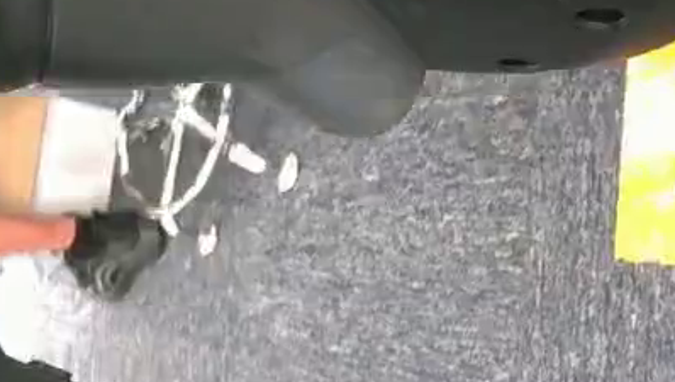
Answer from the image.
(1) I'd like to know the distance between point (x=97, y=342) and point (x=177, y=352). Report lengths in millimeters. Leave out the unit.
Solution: 256
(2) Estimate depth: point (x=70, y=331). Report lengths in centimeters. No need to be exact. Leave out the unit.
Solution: 141
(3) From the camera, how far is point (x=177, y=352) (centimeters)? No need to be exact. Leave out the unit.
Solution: 114
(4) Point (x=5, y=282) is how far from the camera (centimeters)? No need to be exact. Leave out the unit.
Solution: 163
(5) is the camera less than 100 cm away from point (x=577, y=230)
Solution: Yes.
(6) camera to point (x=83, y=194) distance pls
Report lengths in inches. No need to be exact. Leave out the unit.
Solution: 51
